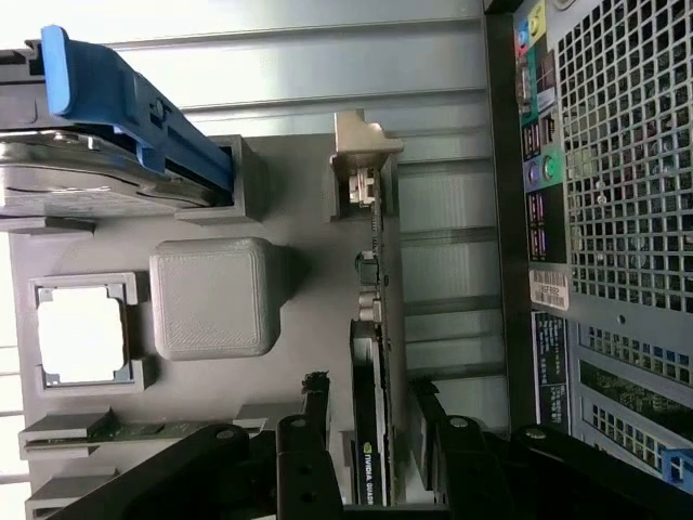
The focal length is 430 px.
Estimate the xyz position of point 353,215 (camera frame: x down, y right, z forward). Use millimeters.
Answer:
(-27, 4, 230)

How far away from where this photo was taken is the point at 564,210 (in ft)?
0.632

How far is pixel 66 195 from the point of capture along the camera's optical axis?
0.142 meters

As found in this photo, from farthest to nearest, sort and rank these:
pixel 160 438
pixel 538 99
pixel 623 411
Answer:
1. pixel 160 438
2. pixel 538 99
3. pixel 623 411

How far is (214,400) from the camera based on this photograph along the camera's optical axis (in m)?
0.244

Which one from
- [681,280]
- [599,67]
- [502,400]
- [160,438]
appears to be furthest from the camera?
[502,400]

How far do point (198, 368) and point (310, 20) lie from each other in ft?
0.682

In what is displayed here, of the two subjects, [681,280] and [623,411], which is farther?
[623,411]

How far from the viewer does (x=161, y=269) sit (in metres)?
0.100

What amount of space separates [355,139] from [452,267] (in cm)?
14.5

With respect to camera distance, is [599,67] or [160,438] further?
[160,438]

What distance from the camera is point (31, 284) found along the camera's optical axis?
0.229m

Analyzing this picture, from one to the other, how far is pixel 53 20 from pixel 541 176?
0.282 metres

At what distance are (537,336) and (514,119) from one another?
0.118 meters

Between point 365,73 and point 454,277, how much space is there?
0.418ft

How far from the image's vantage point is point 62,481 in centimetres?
24.0

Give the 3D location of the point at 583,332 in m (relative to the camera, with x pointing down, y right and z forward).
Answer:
(0.034, 0.122, 0.217)

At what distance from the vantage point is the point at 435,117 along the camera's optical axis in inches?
9.53

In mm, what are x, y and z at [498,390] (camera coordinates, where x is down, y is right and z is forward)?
(74, 90, 250)

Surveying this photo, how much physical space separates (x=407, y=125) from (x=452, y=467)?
0.199 meters

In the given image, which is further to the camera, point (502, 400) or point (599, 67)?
point (502, 400)

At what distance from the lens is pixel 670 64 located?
0.127m

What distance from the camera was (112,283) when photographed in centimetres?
23.1
